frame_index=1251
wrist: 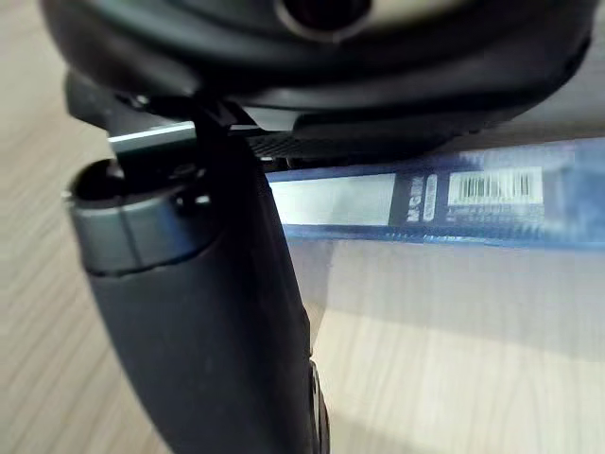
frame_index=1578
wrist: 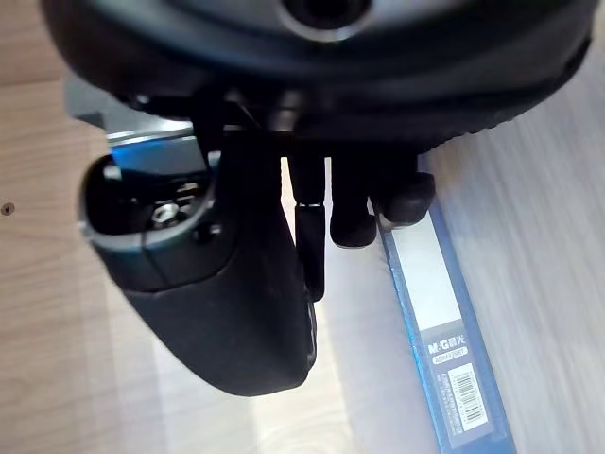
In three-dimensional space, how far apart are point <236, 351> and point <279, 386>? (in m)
About 0.027 m.
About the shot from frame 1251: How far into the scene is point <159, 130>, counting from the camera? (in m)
About 0.047 m from the camera.
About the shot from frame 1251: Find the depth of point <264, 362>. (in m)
The depth is 0.060 m.
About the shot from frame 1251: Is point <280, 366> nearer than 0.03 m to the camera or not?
No
